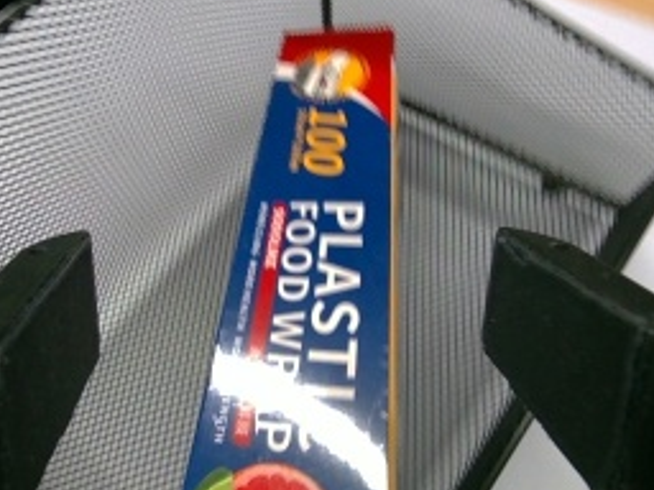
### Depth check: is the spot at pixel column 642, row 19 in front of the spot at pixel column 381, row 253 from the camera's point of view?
No.

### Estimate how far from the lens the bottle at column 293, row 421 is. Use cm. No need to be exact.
Bottle not visible.

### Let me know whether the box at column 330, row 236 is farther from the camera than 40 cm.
No.

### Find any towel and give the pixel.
Not in this picture.

